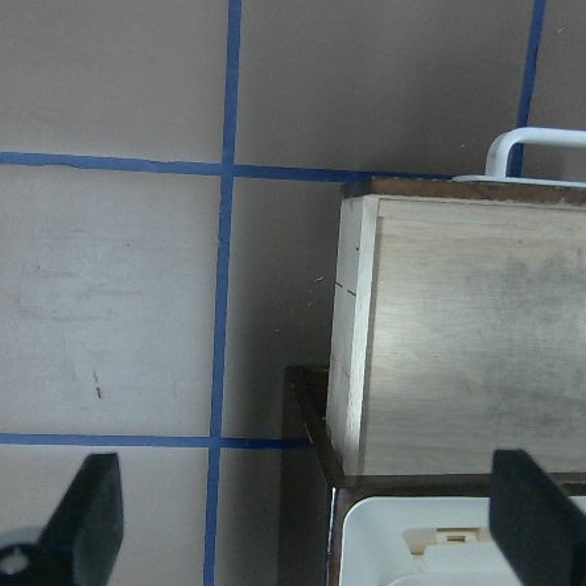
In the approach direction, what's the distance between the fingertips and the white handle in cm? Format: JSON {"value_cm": 22.3}
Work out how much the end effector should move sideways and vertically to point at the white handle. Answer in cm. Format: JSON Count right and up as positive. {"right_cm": 13.4, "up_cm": 9.4}
